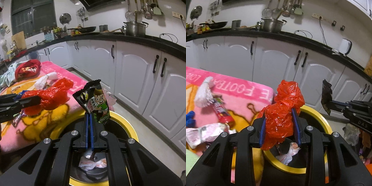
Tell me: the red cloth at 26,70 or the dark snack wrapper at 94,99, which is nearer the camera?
dark snack wrapper
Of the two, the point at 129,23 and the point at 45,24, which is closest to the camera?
point at 129,23
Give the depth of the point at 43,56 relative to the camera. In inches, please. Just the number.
52.6
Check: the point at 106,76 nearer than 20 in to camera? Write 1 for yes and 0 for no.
0
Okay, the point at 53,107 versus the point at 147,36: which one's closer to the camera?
point at 53,107
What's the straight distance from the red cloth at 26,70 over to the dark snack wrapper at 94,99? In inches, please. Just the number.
22.3
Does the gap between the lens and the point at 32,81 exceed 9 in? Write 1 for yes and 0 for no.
1
